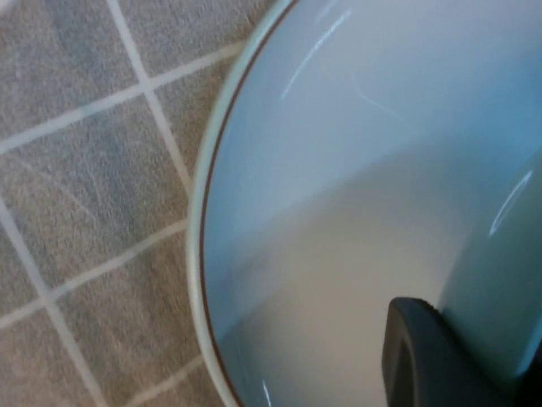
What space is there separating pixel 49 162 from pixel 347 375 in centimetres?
12.2

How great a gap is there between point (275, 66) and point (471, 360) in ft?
0.312

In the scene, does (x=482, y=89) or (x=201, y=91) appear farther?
(x=482, y=89)

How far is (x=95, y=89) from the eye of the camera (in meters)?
0.129

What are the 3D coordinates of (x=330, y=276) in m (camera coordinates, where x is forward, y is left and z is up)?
(0.175, -0.020, -0.025)

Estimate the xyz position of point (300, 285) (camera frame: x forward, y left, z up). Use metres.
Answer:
(0.171, -0.010, -0.027)

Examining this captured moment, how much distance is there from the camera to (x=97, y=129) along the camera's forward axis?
13.0cm

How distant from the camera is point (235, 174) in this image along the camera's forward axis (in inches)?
6.03

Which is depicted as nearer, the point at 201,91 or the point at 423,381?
the point at 423,381

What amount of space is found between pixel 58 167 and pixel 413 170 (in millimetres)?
117

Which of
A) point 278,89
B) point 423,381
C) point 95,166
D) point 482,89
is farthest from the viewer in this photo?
point 482,89

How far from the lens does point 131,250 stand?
138 mm

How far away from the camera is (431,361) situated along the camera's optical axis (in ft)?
0.309

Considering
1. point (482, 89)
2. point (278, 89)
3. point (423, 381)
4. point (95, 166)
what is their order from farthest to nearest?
point (482, 89), point (278, 89), point (95, 166), point (423, 381)

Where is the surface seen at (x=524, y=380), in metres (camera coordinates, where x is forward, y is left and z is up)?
(0.090, -0.043, -0.030)

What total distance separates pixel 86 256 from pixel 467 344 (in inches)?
3.67

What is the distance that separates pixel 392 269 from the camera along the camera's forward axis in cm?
18.4

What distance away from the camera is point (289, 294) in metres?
0.169

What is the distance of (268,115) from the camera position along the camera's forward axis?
0.508ft

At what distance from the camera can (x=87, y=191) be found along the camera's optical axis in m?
0.130

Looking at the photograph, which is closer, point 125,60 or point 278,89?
point 125,60

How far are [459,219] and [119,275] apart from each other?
121 millimetres

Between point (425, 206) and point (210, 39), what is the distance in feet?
0.316
